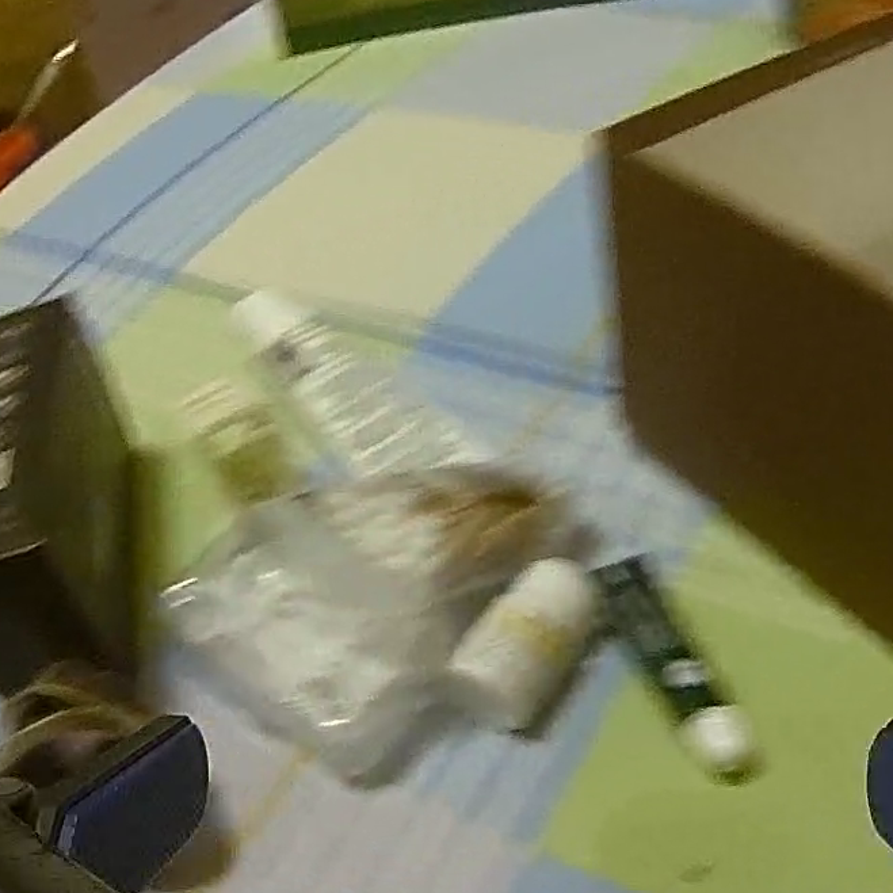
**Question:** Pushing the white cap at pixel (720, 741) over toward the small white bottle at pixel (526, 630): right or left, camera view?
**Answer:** left

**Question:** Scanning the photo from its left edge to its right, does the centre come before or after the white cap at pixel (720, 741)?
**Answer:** before

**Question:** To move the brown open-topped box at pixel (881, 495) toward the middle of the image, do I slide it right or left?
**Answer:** left

